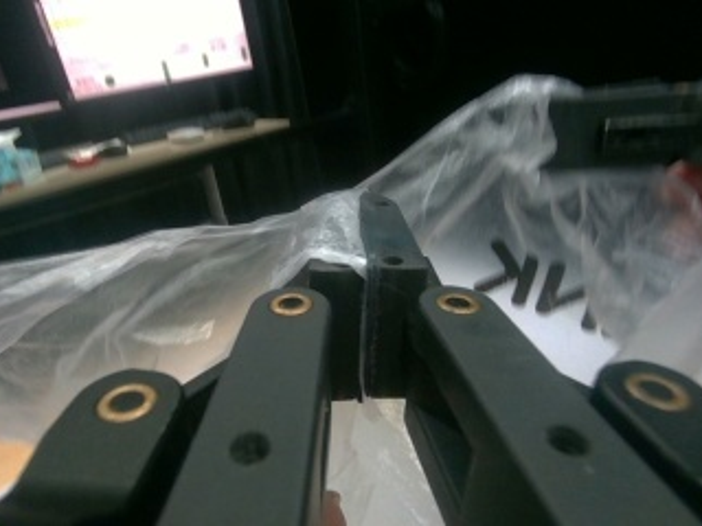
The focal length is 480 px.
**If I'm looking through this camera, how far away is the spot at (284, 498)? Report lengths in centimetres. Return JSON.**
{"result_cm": 4.4}

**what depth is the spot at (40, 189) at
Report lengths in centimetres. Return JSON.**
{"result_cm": 97.0}

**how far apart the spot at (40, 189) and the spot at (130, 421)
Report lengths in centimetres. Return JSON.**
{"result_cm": 112.7}

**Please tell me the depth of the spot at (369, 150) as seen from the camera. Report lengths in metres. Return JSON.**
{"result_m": 1.531}

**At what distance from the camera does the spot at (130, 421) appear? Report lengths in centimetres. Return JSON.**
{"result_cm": 5.5}

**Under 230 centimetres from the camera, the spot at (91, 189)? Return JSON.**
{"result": true}

